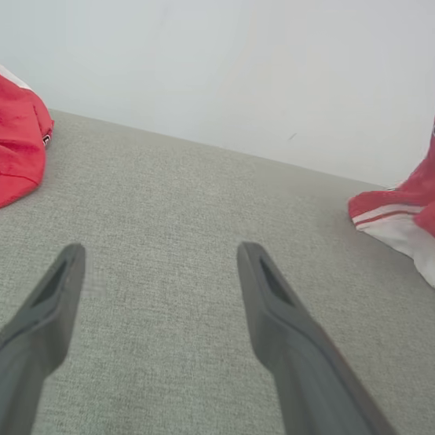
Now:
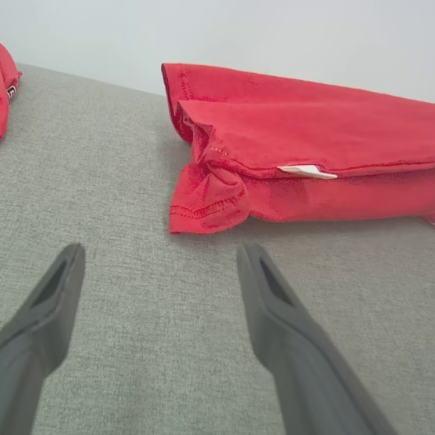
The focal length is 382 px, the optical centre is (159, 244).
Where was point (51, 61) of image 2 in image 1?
[77, 105]
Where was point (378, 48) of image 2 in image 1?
[391, 92]
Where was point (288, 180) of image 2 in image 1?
moved
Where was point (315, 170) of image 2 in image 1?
moved
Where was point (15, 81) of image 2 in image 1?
[49, 130]
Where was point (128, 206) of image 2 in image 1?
[155, 251]
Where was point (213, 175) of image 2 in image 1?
moved
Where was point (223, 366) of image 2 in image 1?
[248, 409]
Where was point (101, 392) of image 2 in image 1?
[133, 433]
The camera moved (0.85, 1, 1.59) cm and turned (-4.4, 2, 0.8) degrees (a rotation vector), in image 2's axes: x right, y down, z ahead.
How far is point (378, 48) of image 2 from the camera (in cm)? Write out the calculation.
In image 1: (391, 92)
Lens distortion: too large to triangulate
Depth by eye ≈ 61.9 cm
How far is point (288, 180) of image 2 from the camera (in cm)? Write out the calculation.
In image 1: it moved, so can't triangulate
Depth by eye ≈ 25.3 cm
